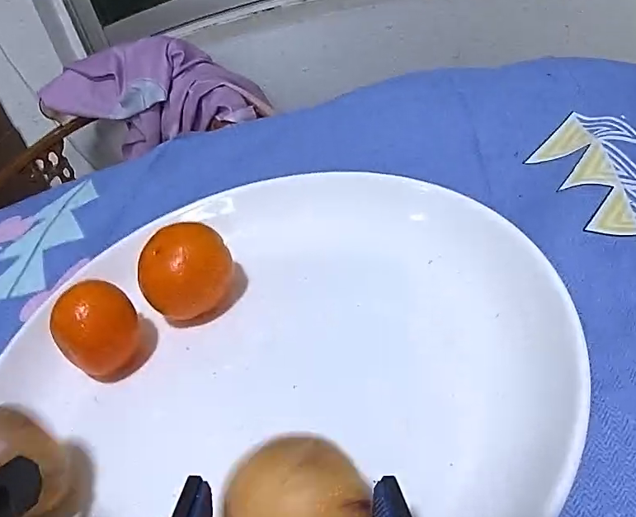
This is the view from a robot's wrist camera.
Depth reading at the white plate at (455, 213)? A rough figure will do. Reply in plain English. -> The white plate at (455, 213) has a depth from the camera of 22 cm.
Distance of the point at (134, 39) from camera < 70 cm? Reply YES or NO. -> NO
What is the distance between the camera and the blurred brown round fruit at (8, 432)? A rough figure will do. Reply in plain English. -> In camera coordinates, the blurred brown round fruit at (8, 432) has a depth of 15 cm.
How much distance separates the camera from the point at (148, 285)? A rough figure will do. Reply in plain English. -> The point at (148, 285) is at a depth of 23 cm.
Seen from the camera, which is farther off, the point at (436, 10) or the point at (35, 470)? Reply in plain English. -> Seen from the camera, of the point at (436, 10) and the point at (35, 470) the further one is the point at (436, 10).
